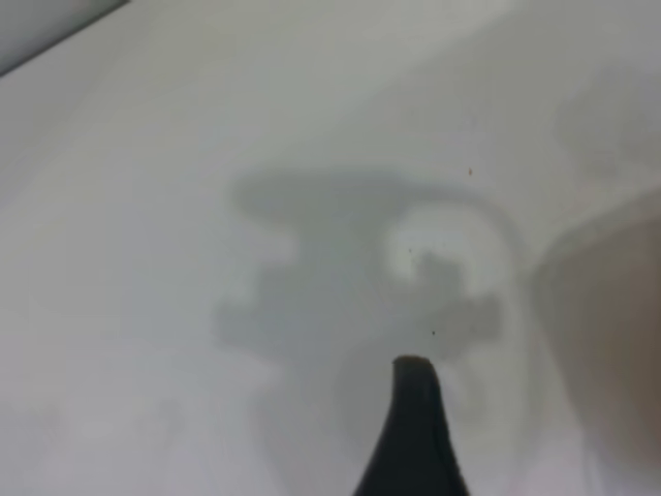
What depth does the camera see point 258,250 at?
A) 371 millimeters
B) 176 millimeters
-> A
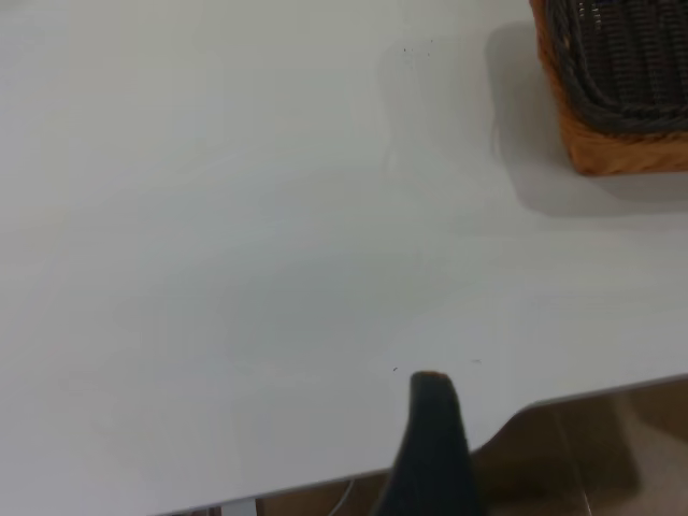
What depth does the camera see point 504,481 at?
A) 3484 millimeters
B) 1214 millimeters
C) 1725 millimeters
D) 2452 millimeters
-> B
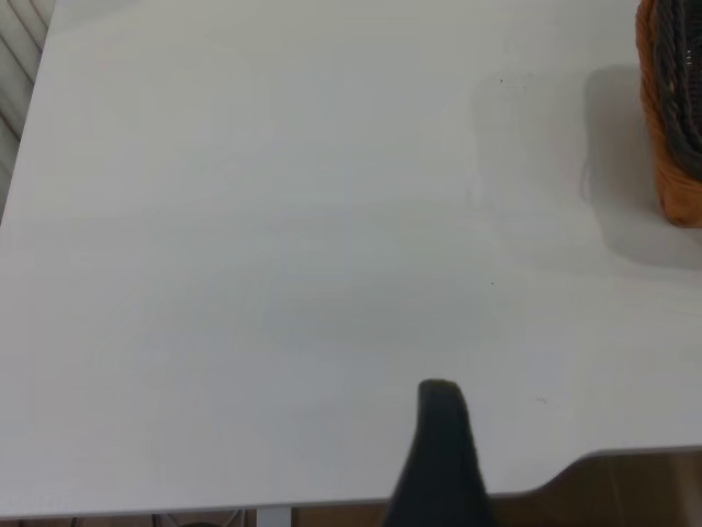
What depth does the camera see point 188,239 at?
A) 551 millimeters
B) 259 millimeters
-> A
